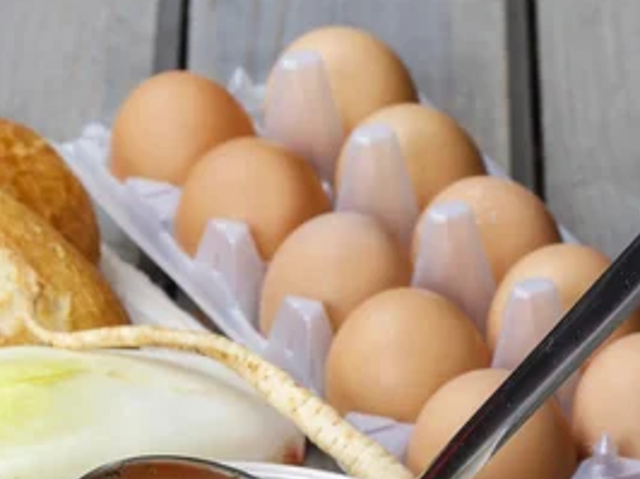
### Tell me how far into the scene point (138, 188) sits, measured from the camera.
115.4 centimeters

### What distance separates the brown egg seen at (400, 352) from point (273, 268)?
8.1 centimeters

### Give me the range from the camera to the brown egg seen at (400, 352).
102.0 centimeters

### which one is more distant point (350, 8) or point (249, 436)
point (350, 8)

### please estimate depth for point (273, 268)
108.2 centimeters

